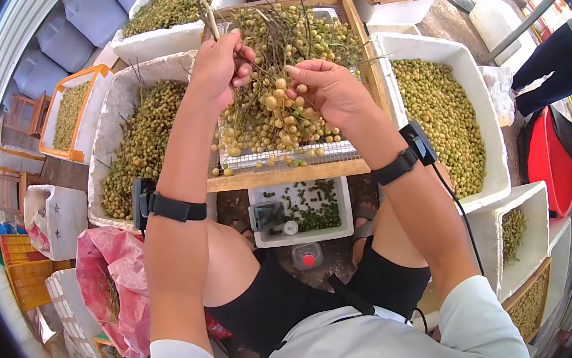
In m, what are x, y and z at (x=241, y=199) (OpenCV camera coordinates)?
(-0.163, 0.077, 0.785)

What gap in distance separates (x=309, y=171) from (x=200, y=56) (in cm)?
30.4

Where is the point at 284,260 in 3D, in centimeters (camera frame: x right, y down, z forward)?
(-0.6, 29.7, 75.2)

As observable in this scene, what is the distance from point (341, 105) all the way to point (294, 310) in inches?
15.31

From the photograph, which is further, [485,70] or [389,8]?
[389,8]

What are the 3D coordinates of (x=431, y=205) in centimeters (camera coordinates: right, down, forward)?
(18.7, 3.8, 23.3)

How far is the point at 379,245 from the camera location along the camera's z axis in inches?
15.16

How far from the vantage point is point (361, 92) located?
0.801 ft

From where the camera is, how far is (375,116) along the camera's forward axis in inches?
9.76

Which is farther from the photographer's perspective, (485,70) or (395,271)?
(485,70)

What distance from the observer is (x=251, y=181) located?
0.451 metres

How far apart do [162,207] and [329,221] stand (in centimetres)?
60.1

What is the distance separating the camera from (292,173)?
0.445 m

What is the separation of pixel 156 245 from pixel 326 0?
757 mm

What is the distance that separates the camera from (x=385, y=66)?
0.508m

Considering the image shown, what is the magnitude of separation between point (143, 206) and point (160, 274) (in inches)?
3.36

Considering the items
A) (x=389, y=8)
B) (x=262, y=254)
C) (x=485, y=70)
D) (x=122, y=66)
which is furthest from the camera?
(x=122, y=66)

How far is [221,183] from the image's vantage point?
454 millimetres

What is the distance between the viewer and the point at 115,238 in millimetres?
405

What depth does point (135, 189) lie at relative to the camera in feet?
0.751

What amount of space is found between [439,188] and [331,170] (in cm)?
23.6

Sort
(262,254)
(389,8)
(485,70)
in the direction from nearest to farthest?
(262,254)
(485,70)
(389,8)
